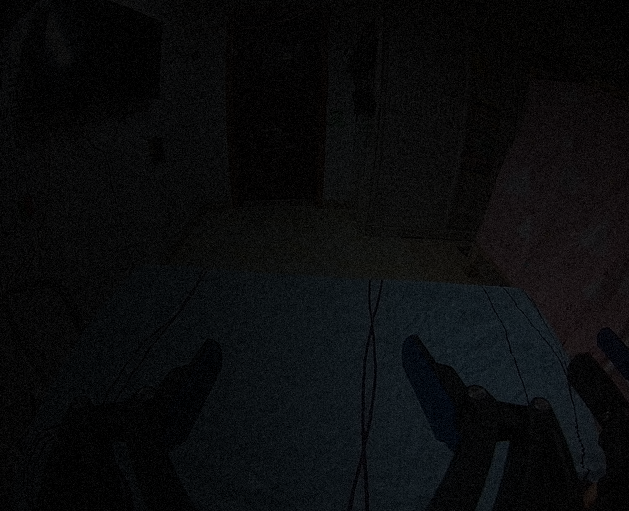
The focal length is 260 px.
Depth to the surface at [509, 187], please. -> 3.9 ft
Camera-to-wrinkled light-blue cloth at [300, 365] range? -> 0.7 ft
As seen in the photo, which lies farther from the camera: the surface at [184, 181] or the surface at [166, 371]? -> the surface at [184, 181]
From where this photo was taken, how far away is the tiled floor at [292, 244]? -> 6.2 ft
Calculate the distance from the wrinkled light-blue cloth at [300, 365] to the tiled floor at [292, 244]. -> 5.6 ft
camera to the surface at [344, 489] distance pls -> 0.4 ft
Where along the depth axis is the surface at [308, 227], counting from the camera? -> 7.0 ft
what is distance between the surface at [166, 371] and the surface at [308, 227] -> 6.5 ft
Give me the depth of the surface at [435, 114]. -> 5.1 ft
